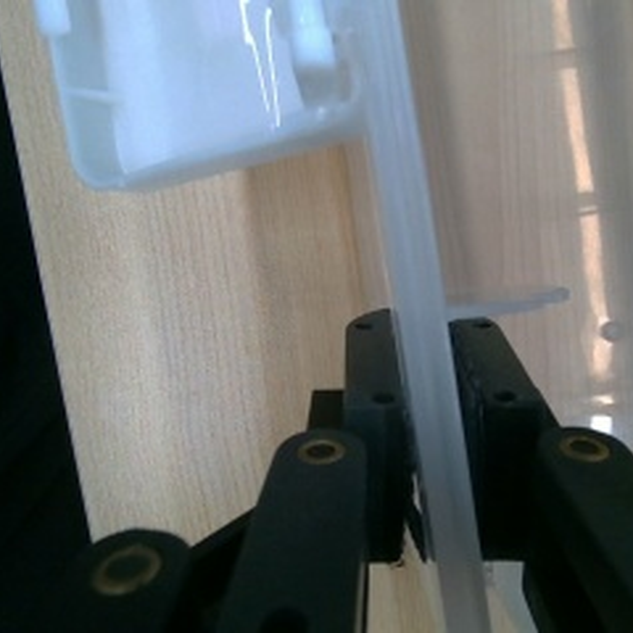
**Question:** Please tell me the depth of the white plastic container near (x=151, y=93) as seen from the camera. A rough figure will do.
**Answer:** 0.09 meters

